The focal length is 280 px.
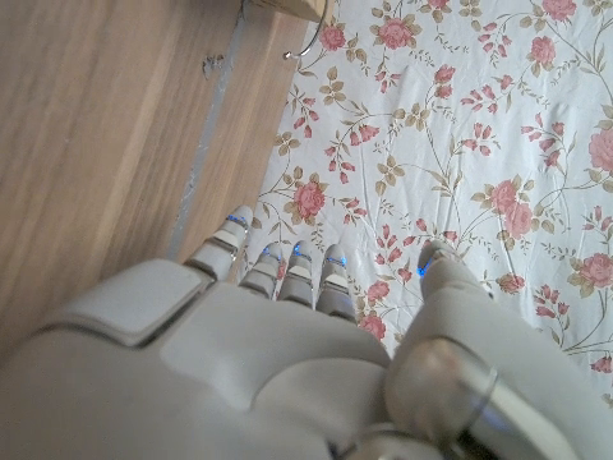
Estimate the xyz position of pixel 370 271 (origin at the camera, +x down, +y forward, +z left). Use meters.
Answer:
(0.070, 0.506, -0.117)

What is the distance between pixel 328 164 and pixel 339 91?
0.417 feet

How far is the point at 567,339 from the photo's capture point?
491mm

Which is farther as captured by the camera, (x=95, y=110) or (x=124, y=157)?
(x=124, y=157)

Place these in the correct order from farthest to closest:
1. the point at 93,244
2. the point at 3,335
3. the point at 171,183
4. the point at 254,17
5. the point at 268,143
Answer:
the point at 268,143, the point at 254,17, the point at 171,183, the point at 93,244, the point at 3,335

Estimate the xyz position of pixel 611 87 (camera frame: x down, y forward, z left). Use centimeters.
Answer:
(-23.9, 51.5, -55.6)

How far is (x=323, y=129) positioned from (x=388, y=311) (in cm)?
32.5

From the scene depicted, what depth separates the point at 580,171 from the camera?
0.508 meters

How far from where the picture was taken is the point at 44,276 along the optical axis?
12.0 cm

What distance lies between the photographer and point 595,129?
0.512 metres

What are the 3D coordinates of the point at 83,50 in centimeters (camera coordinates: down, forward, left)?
(-6.4, 11.4, 8.6)

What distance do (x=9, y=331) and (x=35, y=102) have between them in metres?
0.080

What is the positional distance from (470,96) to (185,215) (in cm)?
54.1

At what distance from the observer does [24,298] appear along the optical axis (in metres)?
0.114

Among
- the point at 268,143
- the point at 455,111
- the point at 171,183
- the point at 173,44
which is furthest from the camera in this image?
the point at 455,111

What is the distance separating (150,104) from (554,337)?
673 millimetres

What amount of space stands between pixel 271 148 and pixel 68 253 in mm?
400

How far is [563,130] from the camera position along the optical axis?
0.517 meters

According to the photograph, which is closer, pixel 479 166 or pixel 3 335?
pixel 3 335

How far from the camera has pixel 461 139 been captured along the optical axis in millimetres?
521

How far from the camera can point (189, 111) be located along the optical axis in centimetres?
20.3

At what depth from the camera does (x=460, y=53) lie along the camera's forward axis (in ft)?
1.747

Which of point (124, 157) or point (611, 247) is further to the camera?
point (611, 247)
